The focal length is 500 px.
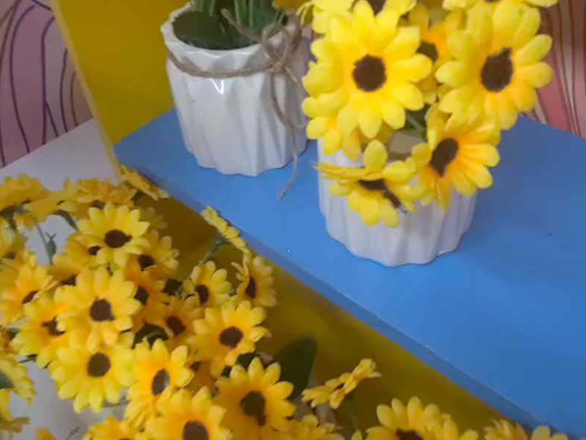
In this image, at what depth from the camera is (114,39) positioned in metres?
0.332

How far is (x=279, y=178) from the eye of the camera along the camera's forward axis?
1.068ft

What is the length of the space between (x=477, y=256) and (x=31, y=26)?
57.3 centimetres

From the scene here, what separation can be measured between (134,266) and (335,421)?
13.5cm

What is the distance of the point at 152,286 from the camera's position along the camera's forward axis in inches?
11.34

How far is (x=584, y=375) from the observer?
0.219 m

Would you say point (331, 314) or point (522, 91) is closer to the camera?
point (522, 91)

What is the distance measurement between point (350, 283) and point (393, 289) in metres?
0.023

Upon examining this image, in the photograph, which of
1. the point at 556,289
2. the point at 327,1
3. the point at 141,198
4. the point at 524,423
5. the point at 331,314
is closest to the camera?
the point at 327,1

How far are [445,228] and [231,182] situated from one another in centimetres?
14.3

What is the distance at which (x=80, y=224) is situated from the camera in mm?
281

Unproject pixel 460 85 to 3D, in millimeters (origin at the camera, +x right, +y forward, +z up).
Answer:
(55, 156, 41)

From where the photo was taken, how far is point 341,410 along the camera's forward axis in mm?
258

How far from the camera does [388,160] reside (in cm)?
17.4

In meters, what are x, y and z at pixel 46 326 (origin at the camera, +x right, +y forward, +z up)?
(-0.125, 0.269, -0.050)

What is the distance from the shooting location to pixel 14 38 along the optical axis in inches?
23.45

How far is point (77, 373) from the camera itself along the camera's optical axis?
249mm

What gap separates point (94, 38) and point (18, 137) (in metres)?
0.386

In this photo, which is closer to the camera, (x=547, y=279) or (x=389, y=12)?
(x=389, y=12)

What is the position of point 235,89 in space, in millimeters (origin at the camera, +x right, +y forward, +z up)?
(-32, 290, 71)

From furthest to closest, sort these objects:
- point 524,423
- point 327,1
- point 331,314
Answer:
point 331,314, point 524,423, point 327,1

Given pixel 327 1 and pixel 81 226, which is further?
pixel 81 226

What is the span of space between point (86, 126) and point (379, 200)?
22.05 inches
